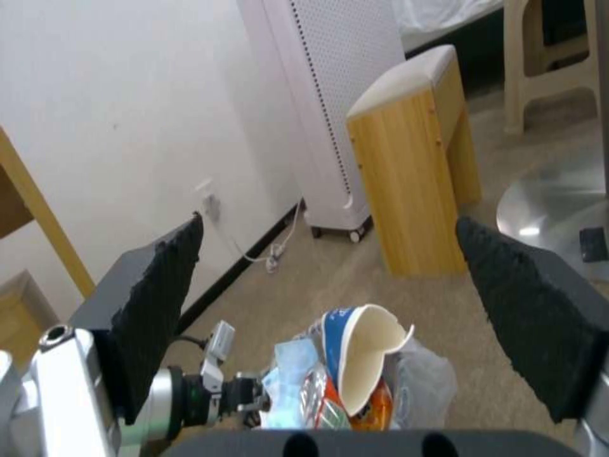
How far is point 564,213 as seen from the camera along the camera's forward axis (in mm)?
824

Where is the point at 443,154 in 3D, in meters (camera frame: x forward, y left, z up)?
(0.752, -0.339, 0.134)

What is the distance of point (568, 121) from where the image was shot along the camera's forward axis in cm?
117.6

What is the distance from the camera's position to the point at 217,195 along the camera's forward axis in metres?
1.461

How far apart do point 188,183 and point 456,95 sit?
108.7 cm

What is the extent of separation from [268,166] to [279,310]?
688 mm

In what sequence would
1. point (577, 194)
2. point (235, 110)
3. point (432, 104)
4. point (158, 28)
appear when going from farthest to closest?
point (235, 110)
point (158, 28)
point (577, 194)
point (432, 104)

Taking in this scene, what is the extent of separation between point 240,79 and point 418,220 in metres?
1.053

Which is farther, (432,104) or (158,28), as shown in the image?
(158,28)

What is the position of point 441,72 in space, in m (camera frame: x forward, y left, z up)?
(0.788, -0.353, 0.300)

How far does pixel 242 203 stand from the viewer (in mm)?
1539

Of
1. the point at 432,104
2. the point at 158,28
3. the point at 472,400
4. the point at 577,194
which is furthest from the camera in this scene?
the point at 158,28

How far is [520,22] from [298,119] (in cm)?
86.7

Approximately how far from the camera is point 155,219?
1.299 meters

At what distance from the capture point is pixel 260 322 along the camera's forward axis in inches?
43.69

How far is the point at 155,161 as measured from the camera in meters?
1.290

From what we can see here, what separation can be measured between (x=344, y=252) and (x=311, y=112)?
0.418 m

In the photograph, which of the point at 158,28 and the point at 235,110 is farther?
the point at 235,110

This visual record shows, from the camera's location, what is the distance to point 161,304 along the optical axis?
93 millimetres

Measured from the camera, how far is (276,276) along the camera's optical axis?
4.284 feet

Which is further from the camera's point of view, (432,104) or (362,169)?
(362,169)

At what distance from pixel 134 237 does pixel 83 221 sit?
0.585 feet

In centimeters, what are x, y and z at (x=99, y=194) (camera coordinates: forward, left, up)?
(117.4, 78.8, 9.4)
